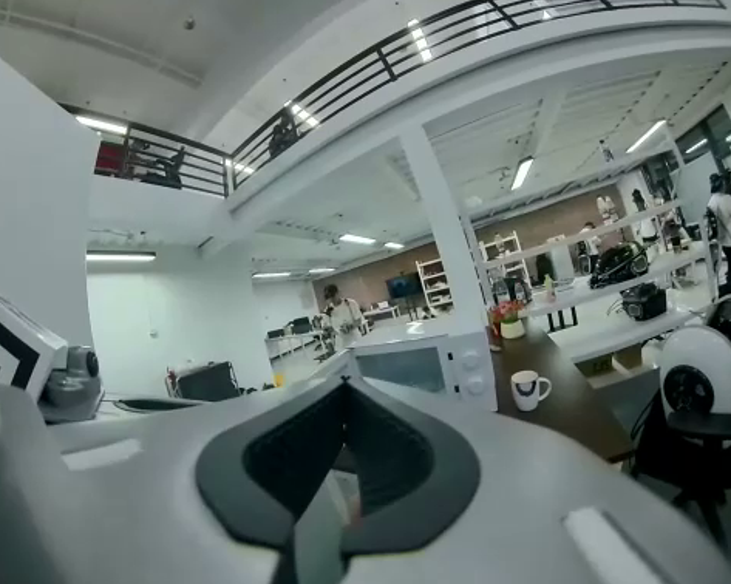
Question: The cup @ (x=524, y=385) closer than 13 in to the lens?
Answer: no

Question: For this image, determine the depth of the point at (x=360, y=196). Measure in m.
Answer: Looks like 3.14 m.

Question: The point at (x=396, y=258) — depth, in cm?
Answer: Somewhere near 614 cm.

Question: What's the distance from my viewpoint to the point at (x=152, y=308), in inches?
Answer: About 99 in.

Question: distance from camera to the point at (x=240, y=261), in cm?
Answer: 399 cm, roughly.

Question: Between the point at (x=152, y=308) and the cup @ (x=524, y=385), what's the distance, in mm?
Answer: Straight line: 3854 mm.

